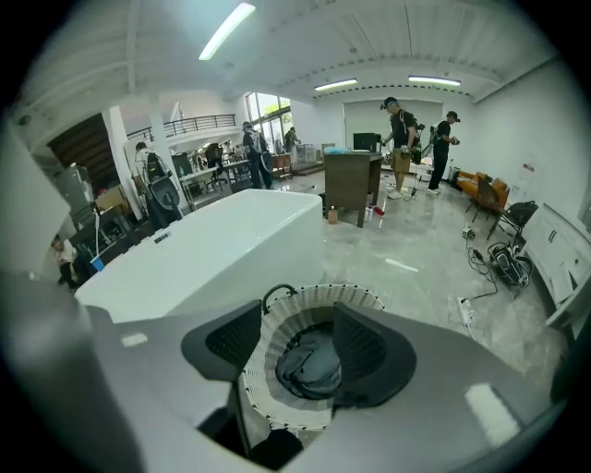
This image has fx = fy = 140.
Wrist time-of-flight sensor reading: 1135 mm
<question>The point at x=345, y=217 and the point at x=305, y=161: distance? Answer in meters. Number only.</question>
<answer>4.49</answer>
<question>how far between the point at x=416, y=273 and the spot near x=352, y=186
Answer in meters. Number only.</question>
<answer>0.98</answer>
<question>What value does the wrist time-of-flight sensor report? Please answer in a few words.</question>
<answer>1135 mm</answer>
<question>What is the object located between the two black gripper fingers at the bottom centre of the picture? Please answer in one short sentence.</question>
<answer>It is a woven basket with dark fabric inside.</answer>
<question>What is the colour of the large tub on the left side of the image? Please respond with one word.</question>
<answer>White</answer>
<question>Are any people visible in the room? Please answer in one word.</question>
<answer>Yes</answer>
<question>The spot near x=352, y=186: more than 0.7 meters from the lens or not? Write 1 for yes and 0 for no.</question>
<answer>1</answer>
